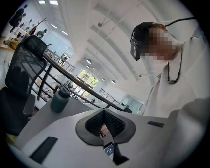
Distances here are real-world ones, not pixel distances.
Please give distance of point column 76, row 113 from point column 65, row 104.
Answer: approximately 21 centimeters
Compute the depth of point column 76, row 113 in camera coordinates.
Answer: approximately 47 centimeters
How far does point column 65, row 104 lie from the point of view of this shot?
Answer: approximately 34 centimeters
